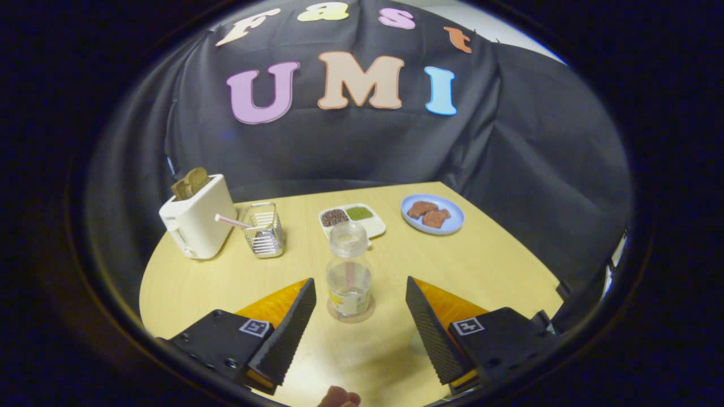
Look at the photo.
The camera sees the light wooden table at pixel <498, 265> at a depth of 346 mm.
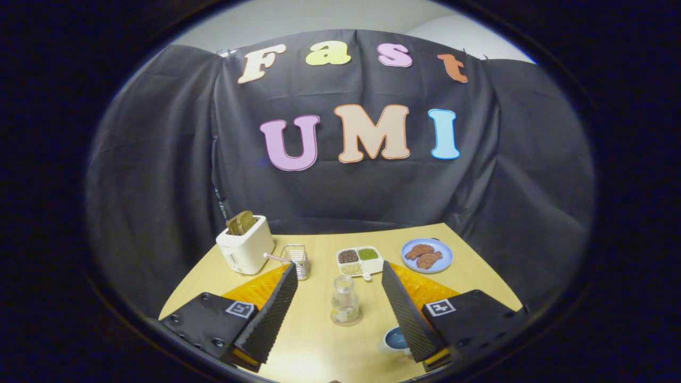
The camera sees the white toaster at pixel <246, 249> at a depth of 442 mm.
